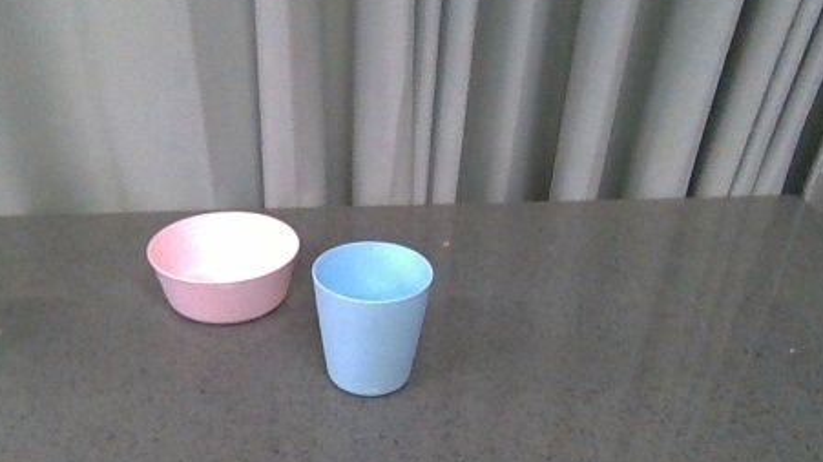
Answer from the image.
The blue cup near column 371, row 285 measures 6 centimeters across.
